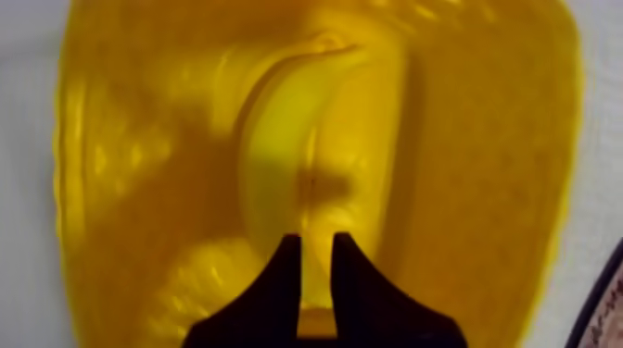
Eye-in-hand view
<question>The surface at (30, 87) is how far from the surface at (246, 29)?</question>
<answer>18.7 centimetres.</answer>
<question>Checking: how far is the surface at (538, 198) from my camera right now?</question>
<answer>22.4 centimetres.</answer>
<question>How far does the camera sit from the surface at (330, 34)?</question>
<answer>18.7 centimetres.</answer>
<question>how far away is the surface at (14, 93) from the surface at (538, 198)</question>
<answer>41.7 centimetres.</answer>
